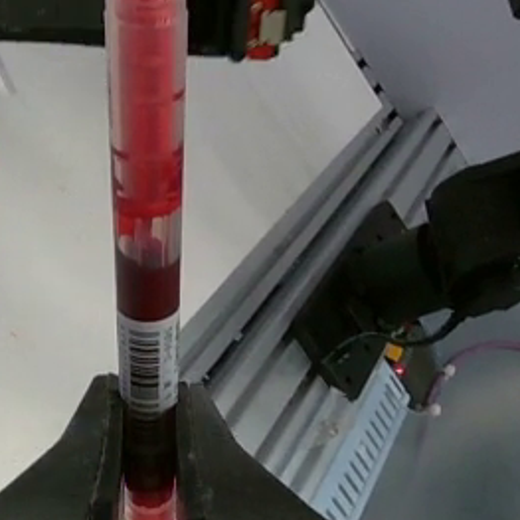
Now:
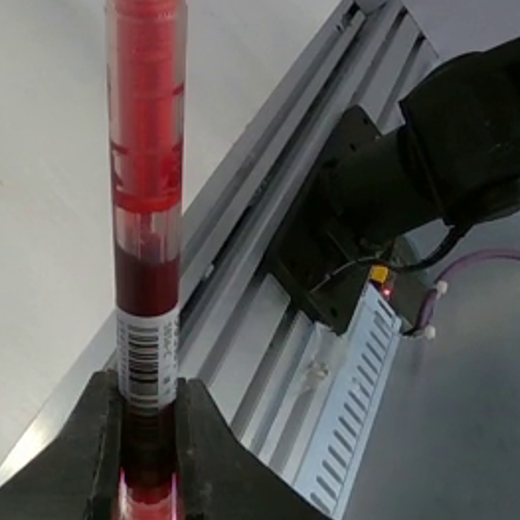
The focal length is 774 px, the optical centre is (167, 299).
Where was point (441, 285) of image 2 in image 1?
[450, 369]
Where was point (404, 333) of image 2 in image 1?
[411, 407]
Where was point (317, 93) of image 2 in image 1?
[352, 187]
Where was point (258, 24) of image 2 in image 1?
[305, 123]
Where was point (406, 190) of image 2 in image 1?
[421, 280]
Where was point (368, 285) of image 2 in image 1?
[382, 360]
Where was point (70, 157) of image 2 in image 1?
hidden
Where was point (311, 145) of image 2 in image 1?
[342, 232]
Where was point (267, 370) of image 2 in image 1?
[285, 424]
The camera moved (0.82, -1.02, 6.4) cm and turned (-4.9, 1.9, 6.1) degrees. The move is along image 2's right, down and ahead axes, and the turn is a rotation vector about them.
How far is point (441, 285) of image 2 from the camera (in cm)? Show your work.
Match in image 1: (450, 369)
Lens distortion: small
Without the rotation = (450, 369) rotated by (4.9, -1.9, -6.1) degrees = (423, 274)
Parallax in x = 423 − 441 = -18 px
Pixels from centre = 423 − 167 = 256 px
Depth = (focal length × move right − pixels from centre × move ahead) ÷ parallax = (774 × 0.82 − 256 × 6.4) ÷ (-18) = (634.68 − 1638.4) ÷ (-18) = -1003.72 ÷ (-18) = 55.8 cm
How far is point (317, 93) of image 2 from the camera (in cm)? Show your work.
Match in image 1: (352, 187)
Lens distortion: small
Without the rotation = (352, 187) rotated by (4.9, -1.9, -6.1) degrees = (311, 102)
Parallax in y = 102 − 93 = 9 px, too small to triangulate
Estimated depth ≈ 57.3 cm
